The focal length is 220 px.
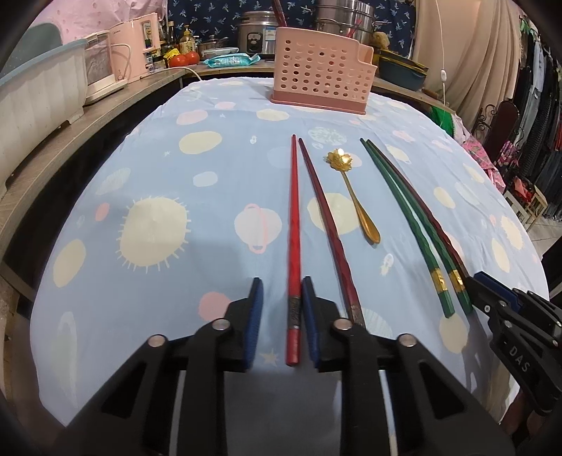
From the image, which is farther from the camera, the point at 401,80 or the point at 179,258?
the point at 401,80

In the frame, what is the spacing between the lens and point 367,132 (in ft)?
0.932

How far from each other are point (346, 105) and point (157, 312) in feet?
1.361

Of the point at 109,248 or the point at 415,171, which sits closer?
the point at 109,248

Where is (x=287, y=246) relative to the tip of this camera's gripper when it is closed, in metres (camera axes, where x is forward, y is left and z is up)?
(0.016, -0.005, 0.022)

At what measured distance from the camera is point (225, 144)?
0.744 ft

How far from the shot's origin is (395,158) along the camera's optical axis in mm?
242

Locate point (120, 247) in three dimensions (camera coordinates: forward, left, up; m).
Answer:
(0.132, 0.123, -0.015)

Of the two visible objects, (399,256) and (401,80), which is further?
(401,80)

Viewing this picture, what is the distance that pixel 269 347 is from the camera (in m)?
0.103

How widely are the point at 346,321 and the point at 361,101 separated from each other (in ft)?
1.317

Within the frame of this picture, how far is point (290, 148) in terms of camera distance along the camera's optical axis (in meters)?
0.230

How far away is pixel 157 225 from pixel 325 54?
1.155ft

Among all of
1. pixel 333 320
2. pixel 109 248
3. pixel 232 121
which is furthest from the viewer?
pixel 232 121

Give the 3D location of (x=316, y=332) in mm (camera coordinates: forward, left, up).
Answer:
(77, -14, -41)

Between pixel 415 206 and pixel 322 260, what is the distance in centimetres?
12.3

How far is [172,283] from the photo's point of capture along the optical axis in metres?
0.121

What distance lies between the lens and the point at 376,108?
0.387 metres

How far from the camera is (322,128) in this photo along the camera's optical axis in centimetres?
27.2

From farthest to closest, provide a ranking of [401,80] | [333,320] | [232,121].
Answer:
1. [401,80]
2. [232,121]
3. [333,320]

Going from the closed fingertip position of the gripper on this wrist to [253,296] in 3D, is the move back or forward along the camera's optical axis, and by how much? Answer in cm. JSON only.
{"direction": "back", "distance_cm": 2.9}

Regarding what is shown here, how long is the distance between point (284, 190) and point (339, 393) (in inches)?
6.13

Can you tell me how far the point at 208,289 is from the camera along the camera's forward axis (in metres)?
0.121

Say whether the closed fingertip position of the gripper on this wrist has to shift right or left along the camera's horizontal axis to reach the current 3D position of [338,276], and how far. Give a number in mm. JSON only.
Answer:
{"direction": "right", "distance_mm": 37}

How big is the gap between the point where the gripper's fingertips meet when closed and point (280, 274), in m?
0.006

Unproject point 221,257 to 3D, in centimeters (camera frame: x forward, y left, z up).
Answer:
(13.7, 3.9, -1.9)

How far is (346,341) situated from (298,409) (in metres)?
0.055
